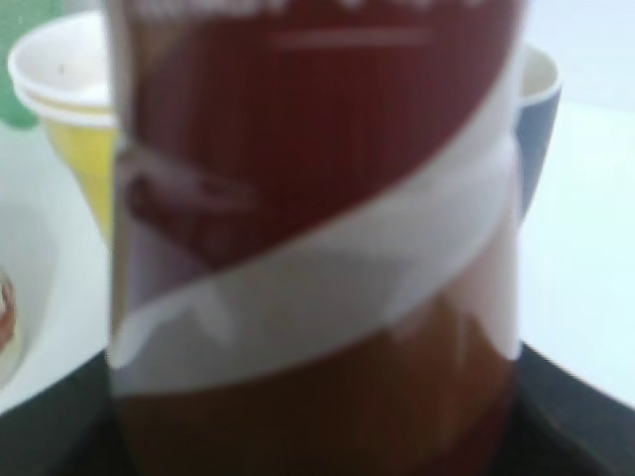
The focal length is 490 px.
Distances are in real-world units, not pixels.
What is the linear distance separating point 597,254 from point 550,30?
0.514ft

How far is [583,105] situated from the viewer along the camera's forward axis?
336 millimetres

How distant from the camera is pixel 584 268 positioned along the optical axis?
0.731 feet

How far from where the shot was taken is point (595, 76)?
32.3 cm

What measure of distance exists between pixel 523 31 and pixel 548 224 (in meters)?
0.138

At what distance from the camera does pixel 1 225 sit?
0.716 feet

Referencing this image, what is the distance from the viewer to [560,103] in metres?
0.336

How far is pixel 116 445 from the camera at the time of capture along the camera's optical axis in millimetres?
67

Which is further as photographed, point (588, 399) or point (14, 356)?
point (14, 356)

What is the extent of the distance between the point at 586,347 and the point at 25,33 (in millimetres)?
289

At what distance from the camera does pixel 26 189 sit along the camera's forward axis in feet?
0.774

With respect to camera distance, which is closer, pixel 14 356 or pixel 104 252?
pixel 14 356

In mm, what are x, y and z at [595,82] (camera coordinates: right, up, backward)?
(183, 91, -325)

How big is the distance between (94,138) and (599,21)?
29.9 centimetres

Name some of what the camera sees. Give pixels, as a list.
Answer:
- bottle (317, 249)

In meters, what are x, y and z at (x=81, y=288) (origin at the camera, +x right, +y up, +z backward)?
(-0.094, -0.027, -0.195)

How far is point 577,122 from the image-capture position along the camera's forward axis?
0.320 m

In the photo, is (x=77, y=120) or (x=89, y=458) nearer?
(x=89, y=458)
